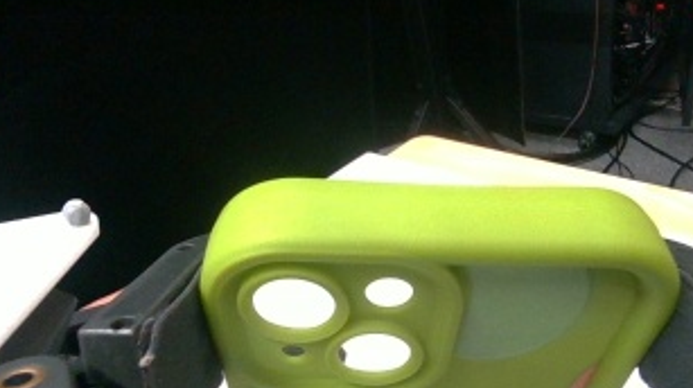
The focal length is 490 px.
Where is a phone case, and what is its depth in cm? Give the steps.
Location: (439, 316)
Opposite edges: (215, 341), (651, 341)
Span in the image = 651 - 215 = 436 px
Real span ≈ 7.2 cm
Depth = focal length * real span / span in the image = 490 * 7.2 / 436 = 8.1 cm
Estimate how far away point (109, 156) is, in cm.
97.9
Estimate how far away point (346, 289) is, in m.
0.075
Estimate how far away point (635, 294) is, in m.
0.076
